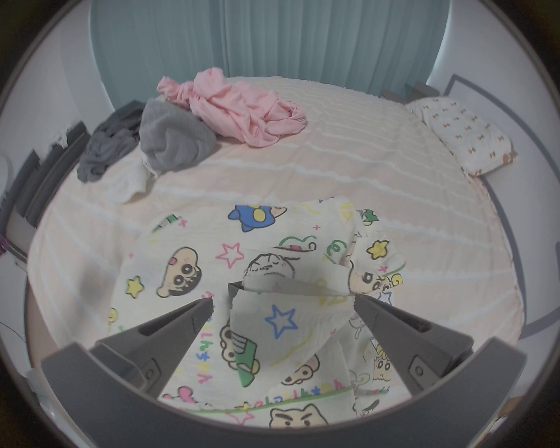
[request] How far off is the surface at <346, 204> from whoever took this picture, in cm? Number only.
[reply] 17.0
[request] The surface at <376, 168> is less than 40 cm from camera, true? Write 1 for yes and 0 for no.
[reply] 1
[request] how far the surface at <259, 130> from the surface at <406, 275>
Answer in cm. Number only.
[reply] 34.2
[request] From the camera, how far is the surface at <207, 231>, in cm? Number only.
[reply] 13.5
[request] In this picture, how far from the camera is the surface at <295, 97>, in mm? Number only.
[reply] 470
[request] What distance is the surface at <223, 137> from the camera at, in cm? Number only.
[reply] 29.7
